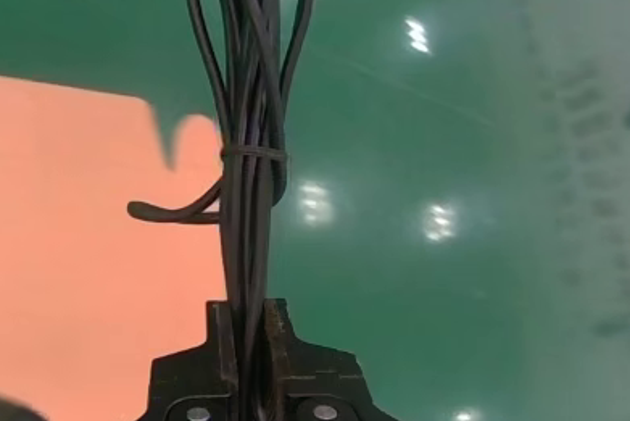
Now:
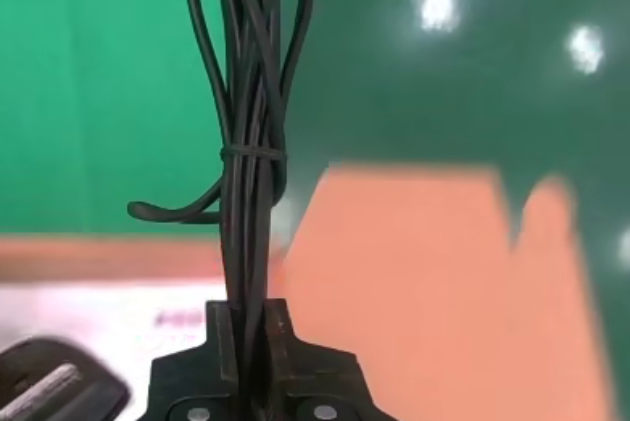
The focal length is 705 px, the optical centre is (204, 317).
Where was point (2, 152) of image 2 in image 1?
out of view
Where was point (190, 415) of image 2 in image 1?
on the gripper
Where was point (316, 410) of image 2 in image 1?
on the gripper
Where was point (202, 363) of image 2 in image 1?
on the gripper
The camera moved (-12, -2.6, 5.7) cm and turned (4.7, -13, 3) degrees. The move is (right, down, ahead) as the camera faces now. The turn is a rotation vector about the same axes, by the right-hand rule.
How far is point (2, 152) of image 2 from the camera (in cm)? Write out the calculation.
Match in image 1: out of view, so can't triangulate
Depth ≈ 39.0 cm
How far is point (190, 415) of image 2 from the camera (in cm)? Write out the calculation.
Match in image 1: it moves with the camera, so can't triangulate
Depth ≈ 11.6 cm
